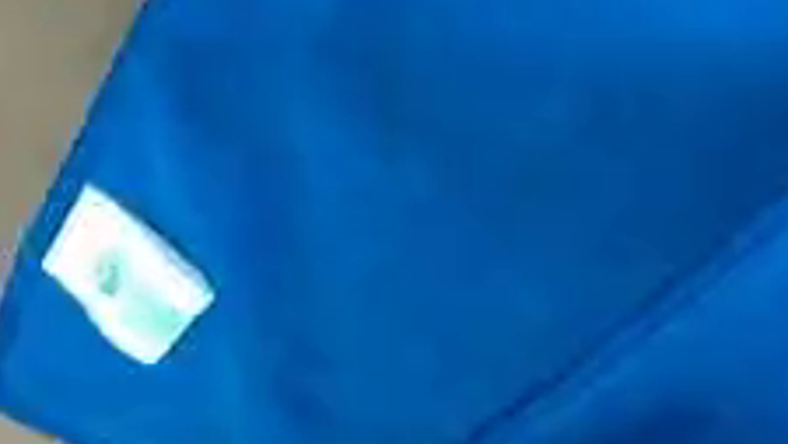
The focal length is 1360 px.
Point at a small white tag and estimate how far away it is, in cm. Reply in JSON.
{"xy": [124, 281], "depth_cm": 28.0}
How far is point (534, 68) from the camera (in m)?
0.254
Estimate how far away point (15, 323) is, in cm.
28.8
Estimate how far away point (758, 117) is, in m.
0.250
